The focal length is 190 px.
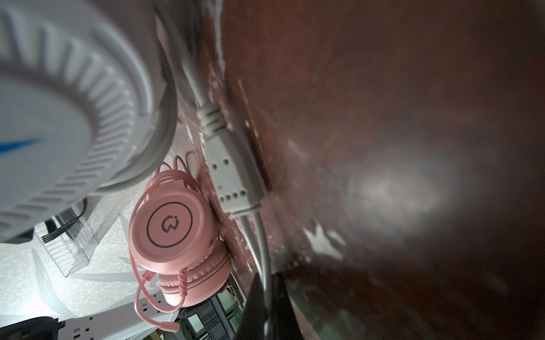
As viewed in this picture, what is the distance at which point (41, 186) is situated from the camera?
1.98 inches

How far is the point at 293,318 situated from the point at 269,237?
0.099 ft

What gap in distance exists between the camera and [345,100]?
0.098ft

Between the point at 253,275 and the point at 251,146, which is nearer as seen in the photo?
the point at 251,146

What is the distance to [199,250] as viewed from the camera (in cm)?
22.4

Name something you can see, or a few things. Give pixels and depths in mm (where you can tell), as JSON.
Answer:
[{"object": "pink headphones", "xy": [174, 235], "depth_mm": 226}, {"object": "inline splitter", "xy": [233, 179]}]

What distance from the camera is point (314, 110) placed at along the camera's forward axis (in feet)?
0.12

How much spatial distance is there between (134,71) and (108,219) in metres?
0.81

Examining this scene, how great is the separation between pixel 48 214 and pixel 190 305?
0.24m

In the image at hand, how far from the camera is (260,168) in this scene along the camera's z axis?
67 millimetres

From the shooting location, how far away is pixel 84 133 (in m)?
0.05

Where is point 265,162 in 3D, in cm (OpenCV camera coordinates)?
(0.0, -0.3, 6.1)

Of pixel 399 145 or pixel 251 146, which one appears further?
pixel 251 146

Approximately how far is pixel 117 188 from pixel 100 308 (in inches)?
36.77

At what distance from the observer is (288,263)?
8.1 centimetres

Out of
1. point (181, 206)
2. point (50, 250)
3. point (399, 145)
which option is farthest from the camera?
point (50, 250)

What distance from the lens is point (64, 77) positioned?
40 mm

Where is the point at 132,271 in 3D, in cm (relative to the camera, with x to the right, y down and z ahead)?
(-50.5, 35.4, 72.7)
